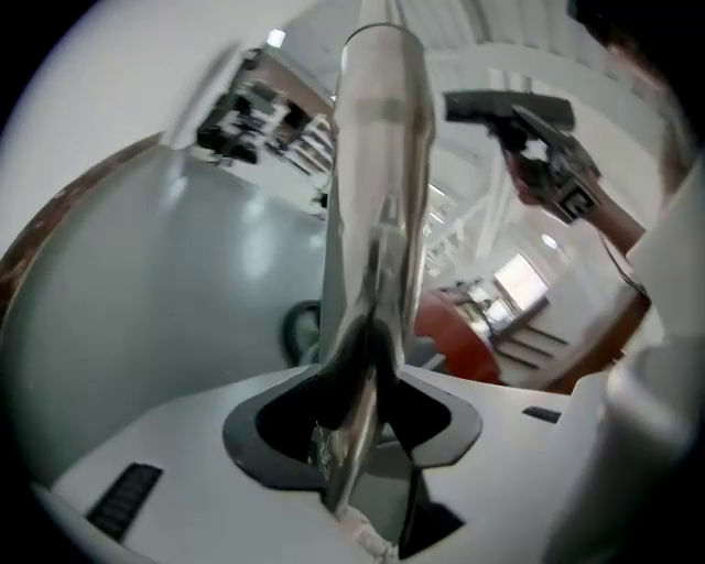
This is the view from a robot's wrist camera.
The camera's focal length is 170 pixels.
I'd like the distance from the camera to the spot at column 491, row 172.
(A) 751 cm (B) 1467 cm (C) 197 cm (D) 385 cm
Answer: (C)
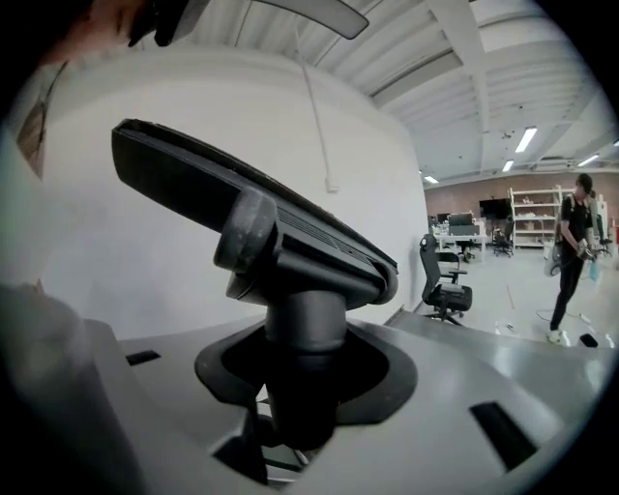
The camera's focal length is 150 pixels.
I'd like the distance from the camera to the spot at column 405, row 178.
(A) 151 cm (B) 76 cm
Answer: (A)
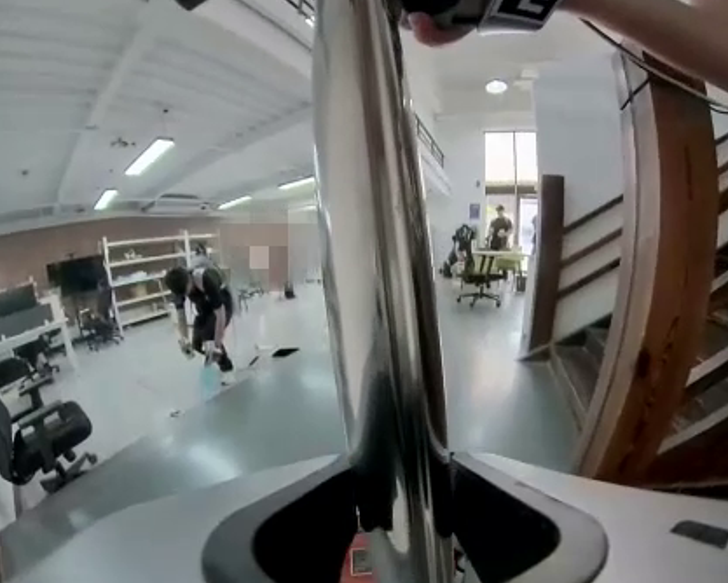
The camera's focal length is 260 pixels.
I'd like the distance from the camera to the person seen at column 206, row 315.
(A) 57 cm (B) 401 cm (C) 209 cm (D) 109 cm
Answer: (C)
